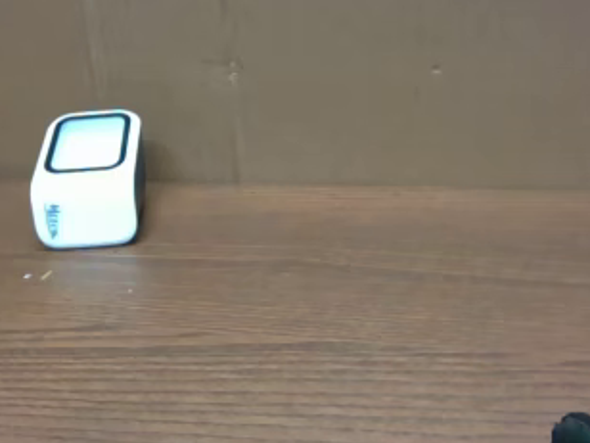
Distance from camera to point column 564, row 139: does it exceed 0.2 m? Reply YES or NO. YES
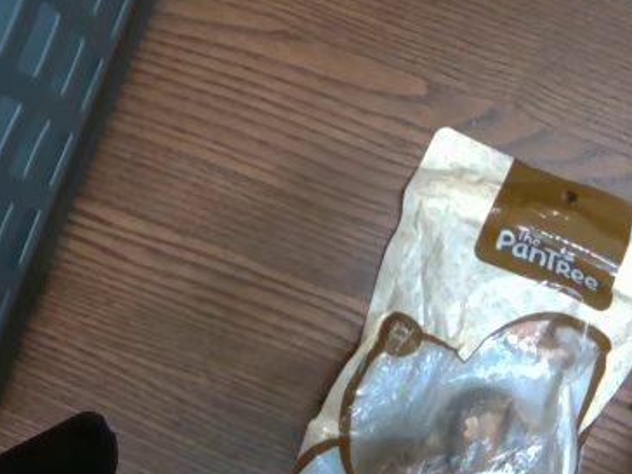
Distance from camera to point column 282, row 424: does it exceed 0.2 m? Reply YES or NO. YES
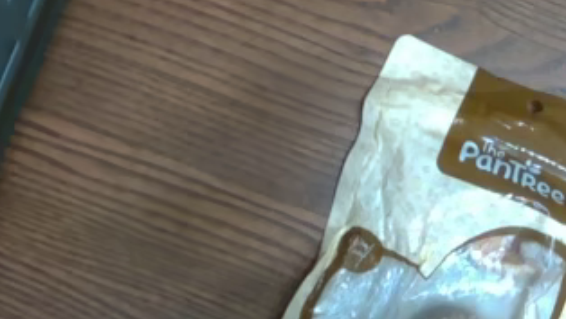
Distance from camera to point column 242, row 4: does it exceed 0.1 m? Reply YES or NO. YES
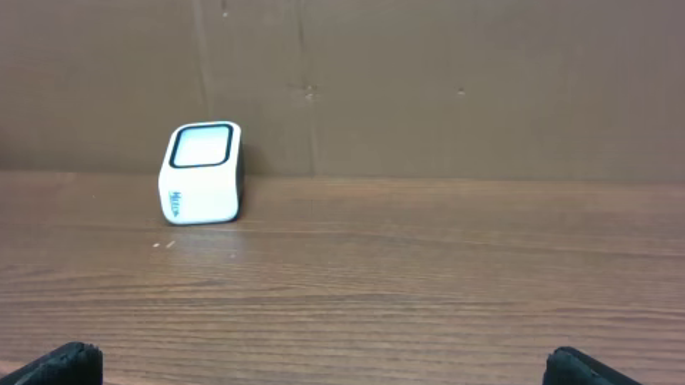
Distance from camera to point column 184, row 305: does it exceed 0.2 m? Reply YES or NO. YES
